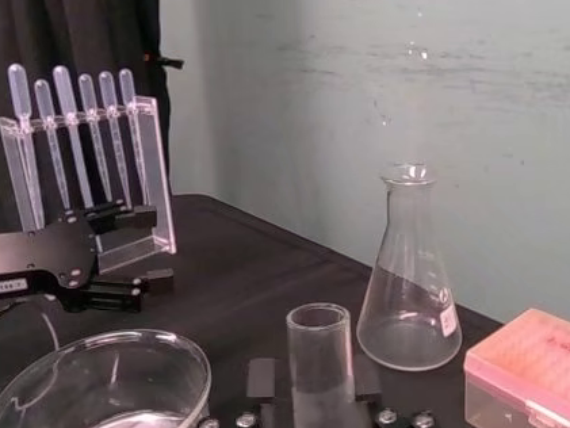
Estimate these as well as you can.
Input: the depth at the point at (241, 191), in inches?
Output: Maybe 53.9 inches.
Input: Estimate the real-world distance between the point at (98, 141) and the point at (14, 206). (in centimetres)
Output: That's roughly 70.8 centimetres.
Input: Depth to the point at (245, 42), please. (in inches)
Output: Roughly 46.5 inches from the viewpoint.
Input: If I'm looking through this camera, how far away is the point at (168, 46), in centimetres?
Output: Approximately 148.4 centimetres.
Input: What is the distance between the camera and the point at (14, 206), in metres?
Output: Estimated at 1.187 metres.
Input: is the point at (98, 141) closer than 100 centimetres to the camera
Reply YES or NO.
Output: YES
